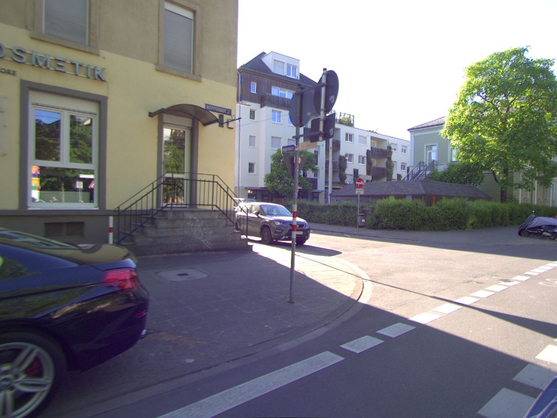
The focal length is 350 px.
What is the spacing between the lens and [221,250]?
9304mm

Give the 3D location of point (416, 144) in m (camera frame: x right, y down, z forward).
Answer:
(15.70, -7.07, 38.79)

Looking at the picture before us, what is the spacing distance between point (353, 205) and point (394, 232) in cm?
509

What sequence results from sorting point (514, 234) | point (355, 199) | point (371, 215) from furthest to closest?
1. point (355, 199)
2. point (371, 215)
3. point (514, 234)

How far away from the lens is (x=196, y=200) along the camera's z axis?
1016cm

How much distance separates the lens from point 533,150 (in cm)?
2353

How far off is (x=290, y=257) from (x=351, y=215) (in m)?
14.8

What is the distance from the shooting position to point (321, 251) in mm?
11437

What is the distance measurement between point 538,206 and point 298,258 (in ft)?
93.3

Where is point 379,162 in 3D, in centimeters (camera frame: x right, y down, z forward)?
(1642, -719, 5533)

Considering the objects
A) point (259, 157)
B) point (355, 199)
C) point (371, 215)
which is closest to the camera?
point (371, 215)

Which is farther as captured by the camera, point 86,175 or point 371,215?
point 371,215

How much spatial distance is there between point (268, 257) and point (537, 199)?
116 ft

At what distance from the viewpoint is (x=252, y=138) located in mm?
37694

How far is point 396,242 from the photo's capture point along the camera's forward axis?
14.1 meters

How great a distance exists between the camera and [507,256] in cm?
1015

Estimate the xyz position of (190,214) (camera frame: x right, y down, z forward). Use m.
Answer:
(-2.21, 0.12, 8.81)

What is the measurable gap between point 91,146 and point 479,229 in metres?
19.6

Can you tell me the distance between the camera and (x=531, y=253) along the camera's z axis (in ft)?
35.8

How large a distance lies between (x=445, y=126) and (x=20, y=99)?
30.2 meters

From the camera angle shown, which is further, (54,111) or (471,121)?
(471,121)

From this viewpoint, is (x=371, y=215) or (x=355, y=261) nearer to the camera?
(x=355, y=261)

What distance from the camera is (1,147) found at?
740 centimetres
